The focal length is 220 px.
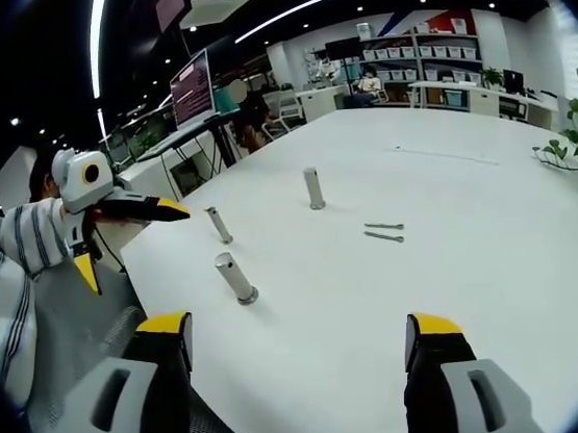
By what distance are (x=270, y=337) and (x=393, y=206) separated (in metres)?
0.24

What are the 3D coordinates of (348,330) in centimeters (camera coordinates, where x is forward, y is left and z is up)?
(17.5, -5.3, -10.2)

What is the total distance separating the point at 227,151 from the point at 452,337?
3.102 feet

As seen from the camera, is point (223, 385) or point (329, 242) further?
point (329, 242)

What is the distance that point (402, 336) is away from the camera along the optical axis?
5.97 inches

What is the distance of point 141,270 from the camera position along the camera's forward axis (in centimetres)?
34.6

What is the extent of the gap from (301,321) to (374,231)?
14.8cm

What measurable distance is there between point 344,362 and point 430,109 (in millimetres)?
1043

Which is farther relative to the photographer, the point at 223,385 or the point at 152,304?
the point at 152,304

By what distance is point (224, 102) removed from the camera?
68.38 inches

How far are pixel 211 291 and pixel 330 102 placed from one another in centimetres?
358.4

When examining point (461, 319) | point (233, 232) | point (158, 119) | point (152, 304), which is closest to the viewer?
point (461, 319)

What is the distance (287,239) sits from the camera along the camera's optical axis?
1.011ft

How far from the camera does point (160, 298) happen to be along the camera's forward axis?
27.1cm

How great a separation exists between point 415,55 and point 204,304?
5396 millimetres

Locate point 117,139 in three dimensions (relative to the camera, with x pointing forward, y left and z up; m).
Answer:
(3.731, 3.955, 1.784)

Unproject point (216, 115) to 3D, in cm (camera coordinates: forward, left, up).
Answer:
(61.6, 22.8, 31.9)

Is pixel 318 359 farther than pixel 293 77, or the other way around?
pixel 293 77

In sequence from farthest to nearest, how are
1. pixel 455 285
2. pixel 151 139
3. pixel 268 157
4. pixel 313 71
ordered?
pixel 313 71
pixel 151 139
pixel 268 157
pixel 455 285

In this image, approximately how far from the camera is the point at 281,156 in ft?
2.05

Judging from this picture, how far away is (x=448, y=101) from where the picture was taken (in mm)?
3211

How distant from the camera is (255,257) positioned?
0.29 meters

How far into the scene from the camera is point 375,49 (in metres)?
3.71
